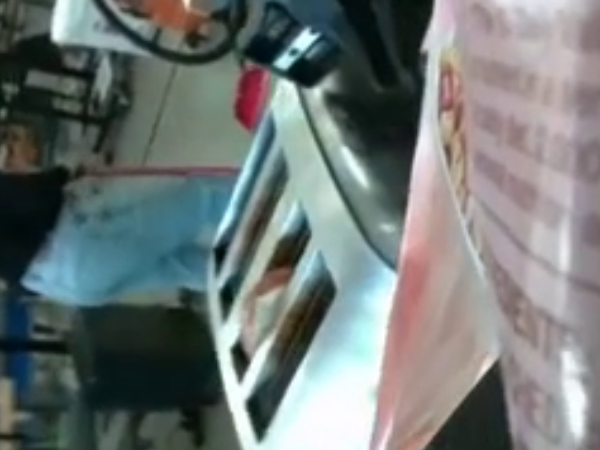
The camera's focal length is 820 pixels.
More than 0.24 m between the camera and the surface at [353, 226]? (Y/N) Y.
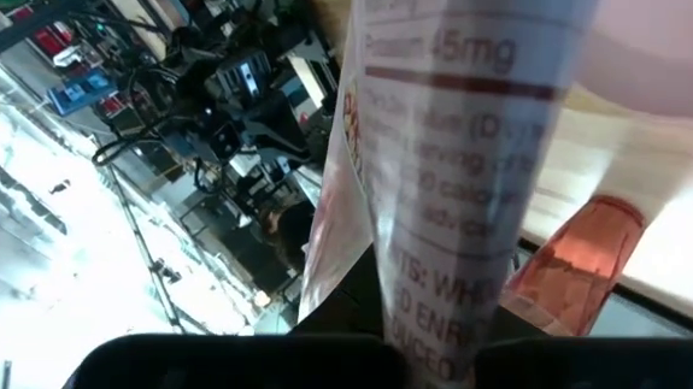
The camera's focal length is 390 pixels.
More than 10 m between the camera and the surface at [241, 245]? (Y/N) N.
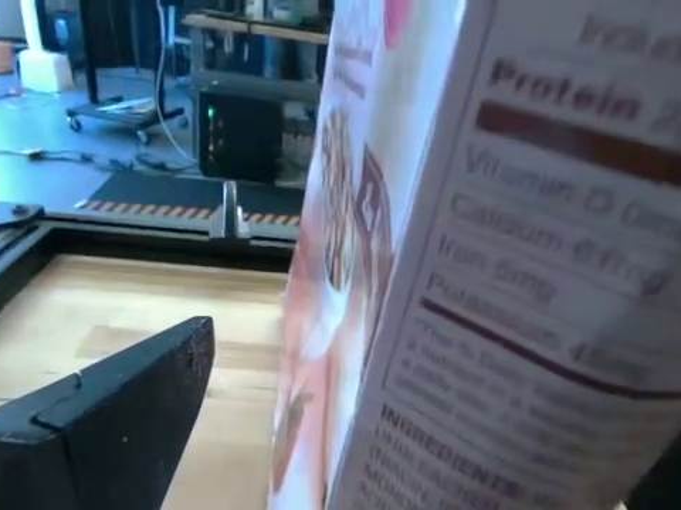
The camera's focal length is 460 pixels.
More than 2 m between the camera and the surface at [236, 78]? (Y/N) Y.
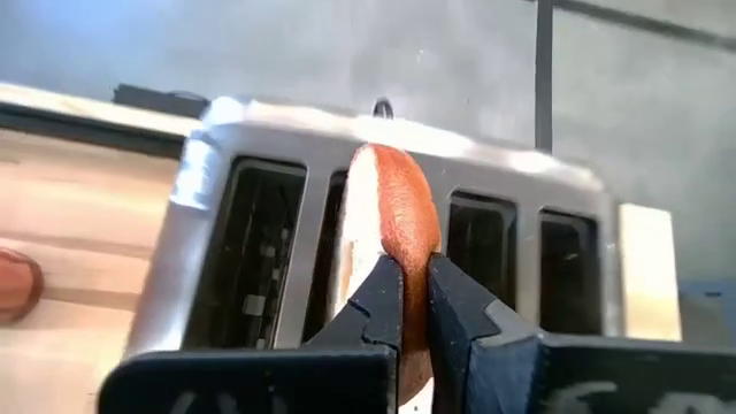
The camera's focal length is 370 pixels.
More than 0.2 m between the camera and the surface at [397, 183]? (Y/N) N.
